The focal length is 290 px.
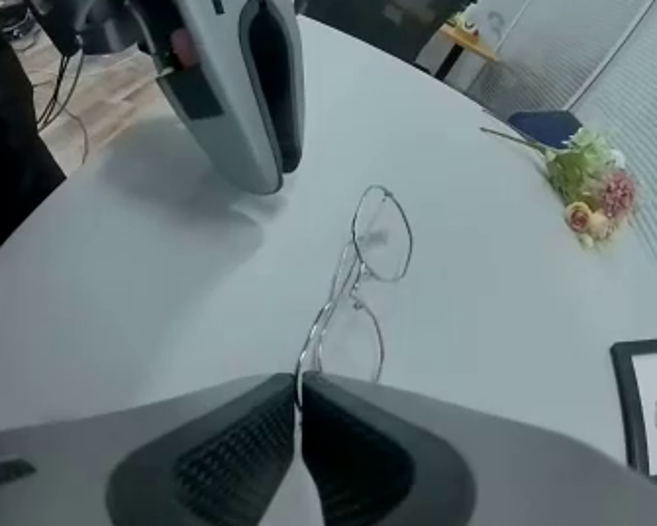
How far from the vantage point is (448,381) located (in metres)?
0.163

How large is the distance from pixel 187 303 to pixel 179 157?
3.94 inches

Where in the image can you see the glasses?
(369, 246)

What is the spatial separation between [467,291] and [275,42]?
0.202 meters

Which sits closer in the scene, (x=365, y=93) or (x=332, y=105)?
(x=332, y=105)

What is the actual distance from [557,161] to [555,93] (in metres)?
1.237

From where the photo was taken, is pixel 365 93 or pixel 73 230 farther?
pixel 365 93

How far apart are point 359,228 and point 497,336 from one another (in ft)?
0.405

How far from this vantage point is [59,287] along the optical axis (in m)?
0.105

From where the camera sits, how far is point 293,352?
138 mm

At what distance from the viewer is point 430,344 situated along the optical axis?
0.564ft

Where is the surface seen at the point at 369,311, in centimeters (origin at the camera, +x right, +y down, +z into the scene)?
(2.3, 2.7, 16.8)

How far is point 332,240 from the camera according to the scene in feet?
0.601

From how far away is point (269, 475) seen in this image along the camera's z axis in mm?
86

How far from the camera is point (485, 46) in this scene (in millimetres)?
1548

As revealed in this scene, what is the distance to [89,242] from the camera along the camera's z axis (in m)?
0.120

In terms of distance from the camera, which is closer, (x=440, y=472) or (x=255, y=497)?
(x=440, y=472)

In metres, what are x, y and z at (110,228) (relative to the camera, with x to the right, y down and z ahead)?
(-0.112, -0.016, 0.129)
